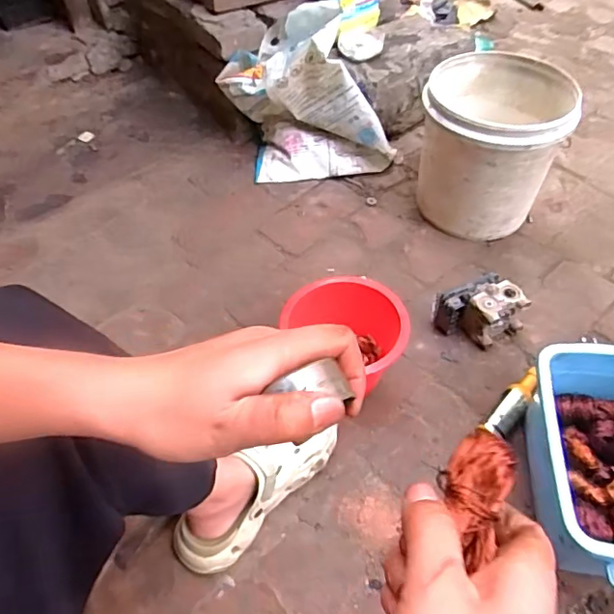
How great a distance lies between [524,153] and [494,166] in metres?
0.051

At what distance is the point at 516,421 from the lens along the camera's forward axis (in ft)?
2.501

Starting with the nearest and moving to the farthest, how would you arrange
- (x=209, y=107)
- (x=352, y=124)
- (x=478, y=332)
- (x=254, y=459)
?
(x=254, y=459)
(x=478, y=332)
(x=352, y=124)
(x=209, y=107)

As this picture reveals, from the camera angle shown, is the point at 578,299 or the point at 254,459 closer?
the point at 254,459

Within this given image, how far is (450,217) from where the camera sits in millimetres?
992

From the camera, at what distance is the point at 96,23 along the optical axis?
1381 mm

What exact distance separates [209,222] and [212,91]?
0.321 m

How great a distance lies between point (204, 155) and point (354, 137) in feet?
1.198

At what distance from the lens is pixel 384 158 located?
1129 millimetres

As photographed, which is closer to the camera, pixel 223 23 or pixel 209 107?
pixel 223 23

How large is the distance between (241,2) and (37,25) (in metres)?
0.687

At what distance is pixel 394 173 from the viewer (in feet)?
3.723

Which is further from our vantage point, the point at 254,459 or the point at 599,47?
the point at 599,47

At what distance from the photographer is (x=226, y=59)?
109.7 centimetres

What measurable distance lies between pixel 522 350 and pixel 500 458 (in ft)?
2.194

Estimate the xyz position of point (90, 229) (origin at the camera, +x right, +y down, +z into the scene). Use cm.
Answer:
(-45.4, -16.3, 113.4)

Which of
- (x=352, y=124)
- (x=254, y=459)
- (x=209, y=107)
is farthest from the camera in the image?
(x=209, y=107)

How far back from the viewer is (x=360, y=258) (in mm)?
1024

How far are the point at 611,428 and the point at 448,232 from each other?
456 mm

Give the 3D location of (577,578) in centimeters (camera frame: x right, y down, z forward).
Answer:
(33.1, 33.2, 66.0)

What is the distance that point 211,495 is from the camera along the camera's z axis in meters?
0.624

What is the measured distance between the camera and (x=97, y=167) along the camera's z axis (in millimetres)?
1219

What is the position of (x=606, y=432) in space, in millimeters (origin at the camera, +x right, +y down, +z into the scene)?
(379, 158, 683)
